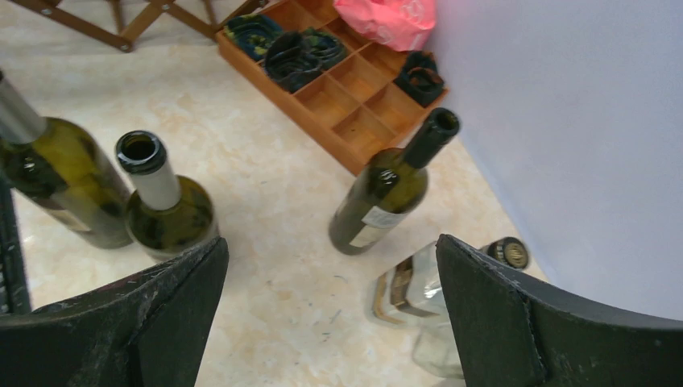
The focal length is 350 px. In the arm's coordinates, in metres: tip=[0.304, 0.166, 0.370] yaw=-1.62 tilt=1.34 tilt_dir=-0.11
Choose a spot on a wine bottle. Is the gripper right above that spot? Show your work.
Wine bottle: at (387, 191)
Going straight down, the gripper lands at: (262, 329)
Error right in the image ~ 0.098 m
Error up in the image ~ 0.117 m
Image right, in the arm's axes = (cos(yaw), sin(yaw)) = (cos(-1.62), sin(-1.62)) = (-0.049, -0.999)
Image up, in the arm's axes = (-sin(yaw), cos(yaw)) = (0.999, -0.049)
Move = error right * image right + error up * image up = 0.098 * (-0.049, -0.999) + 0.117 * (0.999, -0.049) = (0.112, -0.104) m
Goal = tip + move = (0.304, 0.166) + (0.112, -0.104) = (0.416, 0.062) m
Distance to move = sqrt(0.112**2 + (-0.104)**2) = 0.153 m
Lined up (within 0.02 m)? 0.153 >= 0.02, so no
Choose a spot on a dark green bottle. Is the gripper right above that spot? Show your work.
Dark green bottle: at (171, 225)
Going straight down, the gripper lands at: (262, 329)
Error right in the image ~ -0.095 m
Error up in the image ~ 0.057 m
Image right, in the arm's axes = (cos(yaw), sin(yaw)) = (cos(-1.62), sin(-1.62)) = (-0.049, -0.999)
Image up, in the arm's axes = (-sin(yaw), cos(yaw)) = (0.999, -0.049)
Move = error right * image right + error up * image up = -0.095 * (-0.049, -0.999) + 0.057 * (0.999, -0.049) = (0.062, 0.092) m
Goal = tip + move = (0.304, 0.166) + (0.062, 0.092) = (0.366, 0.258) m
Distance to move = sqrt(0.062**2 + 0.092**2) = 0.111 m
Lined up (within 0.02 m)? 0.111 >= 0.02, so no
